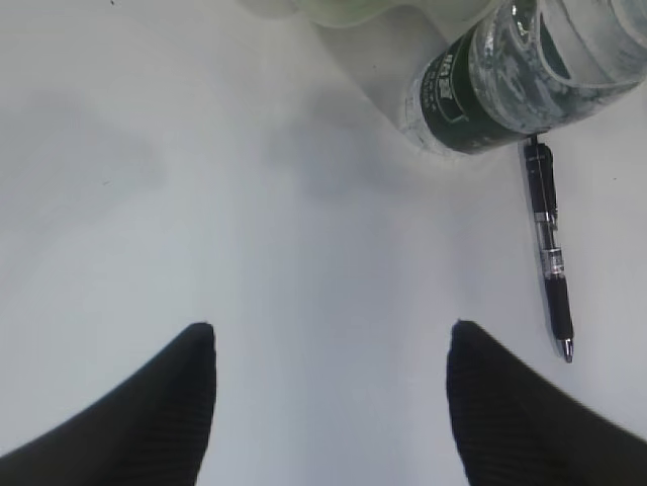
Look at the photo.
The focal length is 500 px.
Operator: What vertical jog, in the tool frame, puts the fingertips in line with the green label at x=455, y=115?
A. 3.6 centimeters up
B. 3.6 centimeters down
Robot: A.
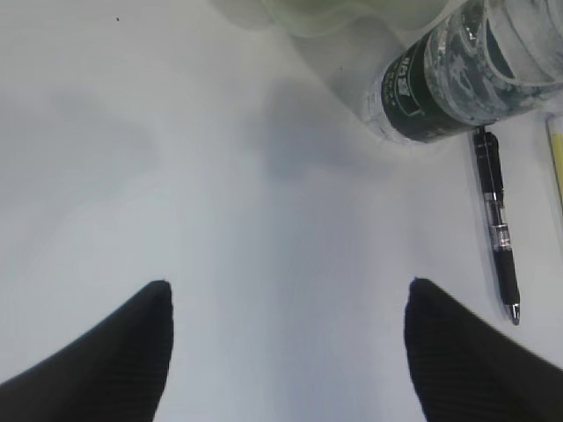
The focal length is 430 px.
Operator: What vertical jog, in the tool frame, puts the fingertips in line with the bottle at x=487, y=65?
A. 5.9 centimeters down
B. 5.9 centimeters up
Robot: B.
